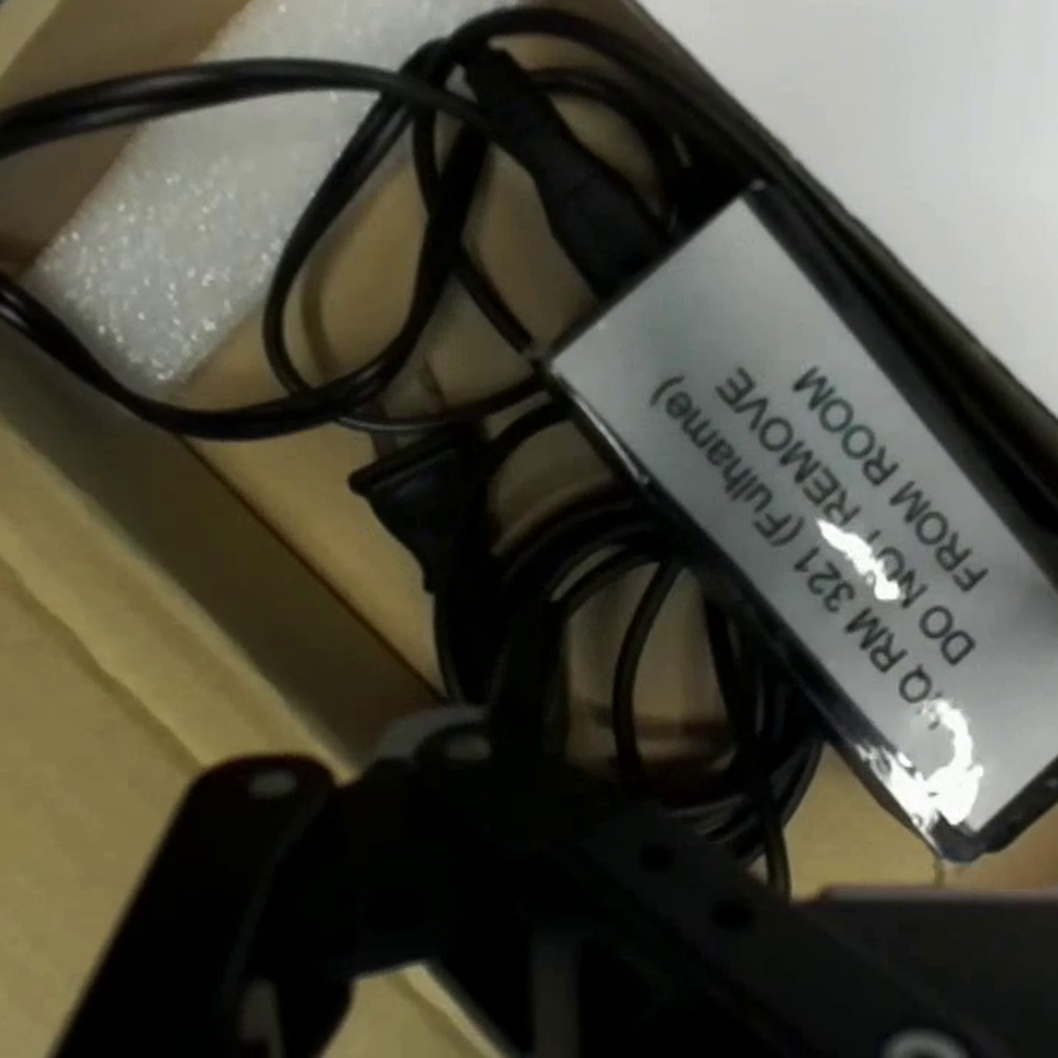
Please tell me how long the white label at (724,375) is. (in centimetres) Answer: 10 cm
